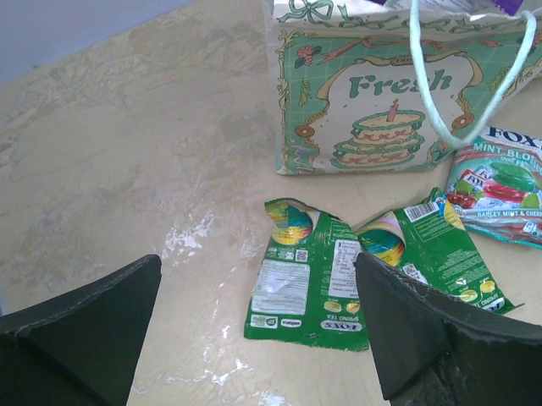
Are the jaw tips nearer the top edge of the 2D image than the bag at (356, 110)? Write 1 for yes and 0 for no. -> 0
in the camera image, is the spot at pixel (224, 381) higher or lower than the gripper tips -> lower
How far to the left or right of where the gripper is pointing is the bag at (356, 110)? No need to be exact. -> 3 inches to the right
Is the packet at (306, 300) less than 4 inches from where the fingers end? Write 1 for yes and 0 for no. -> 0
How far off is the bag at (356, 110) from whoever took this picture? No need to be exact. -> 11 inches
